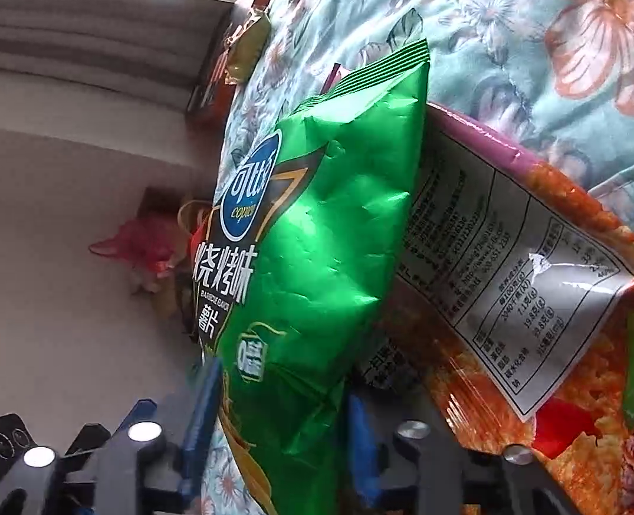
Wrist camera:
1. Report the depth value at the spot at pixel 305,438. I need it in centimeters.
10.3cm
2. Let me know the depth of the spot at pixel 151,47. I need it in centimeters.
114.0cm
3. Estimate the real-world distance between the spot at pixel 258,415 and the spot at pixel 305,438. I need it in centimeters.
2.0cm
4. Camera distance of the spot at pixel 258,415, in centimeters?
11.4cm
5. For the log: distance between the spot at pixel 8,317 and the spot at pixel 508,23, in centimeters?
177.0cm
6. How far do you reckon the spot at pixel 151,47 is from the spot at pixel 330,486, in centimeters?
151.3cm
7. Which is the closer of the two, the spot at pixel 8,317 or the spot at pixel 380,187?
The spot at pixel 380,187
